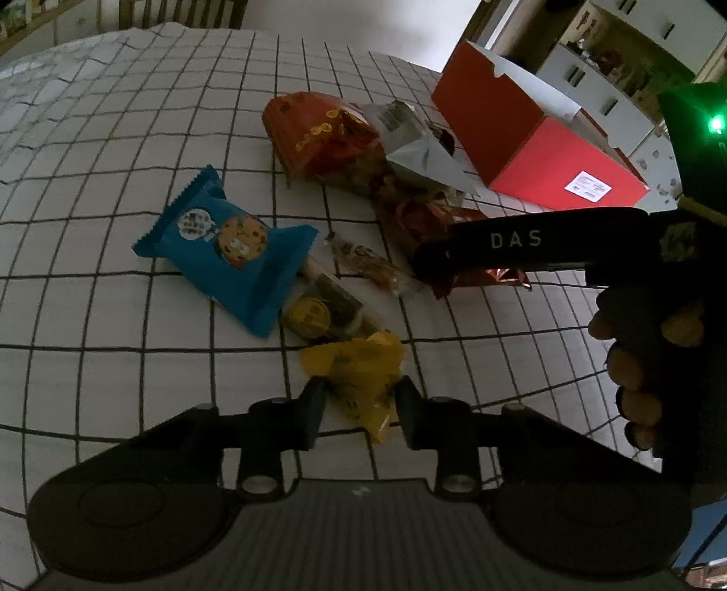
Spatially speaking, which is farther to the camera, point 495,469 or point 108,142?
point 108,142

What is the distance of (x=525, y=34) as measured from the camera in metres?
1.949

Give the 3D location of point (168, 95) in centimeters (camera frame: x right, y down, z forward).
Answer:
(-19.0, -20.9, 25.3)

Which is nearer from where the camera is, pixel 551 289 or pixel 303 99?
pixel 303 99

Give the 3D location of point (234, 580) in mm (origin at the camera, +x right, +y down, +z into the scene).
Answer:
(-18, 40, 35)

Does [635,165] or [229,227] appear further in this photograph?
[635,165]

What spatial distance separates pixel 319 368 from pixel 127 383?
0.100 m

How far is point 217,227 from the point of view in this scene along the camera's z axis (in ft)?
0.537

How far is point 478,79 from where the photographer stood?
0.322 metres

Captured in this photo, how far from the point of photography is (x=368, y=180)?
23.4 centimetres

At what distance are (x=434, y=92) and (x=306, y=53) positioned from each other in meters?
0.192

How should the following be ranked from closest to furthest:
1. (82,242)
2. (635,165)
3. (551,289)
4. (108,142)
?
(82,242)
(108,142)
(551,289)
(635,165)

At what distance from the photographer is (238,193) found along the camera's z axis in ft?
0.718

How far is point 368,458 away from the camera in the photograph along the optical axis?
162 mm

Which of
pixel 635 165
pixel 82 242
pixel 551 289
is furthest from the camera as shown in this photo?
pixel 635 165

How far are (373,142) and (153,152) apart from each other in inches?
6.78

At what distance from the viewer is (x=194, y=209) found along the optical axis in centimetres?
16.3

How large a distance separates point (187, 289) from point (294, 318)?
2.62 inches

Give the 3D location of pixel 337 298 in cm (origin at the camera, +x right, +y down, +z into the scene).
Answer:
(-1.1, -0.3, 17.1)

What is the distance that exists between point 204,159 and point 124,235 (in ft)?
0.293

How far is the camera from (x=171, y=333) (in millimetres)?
159

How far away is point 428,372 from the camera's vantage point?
7.81 inches

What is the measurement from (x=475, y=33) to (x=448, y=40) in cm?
193.5
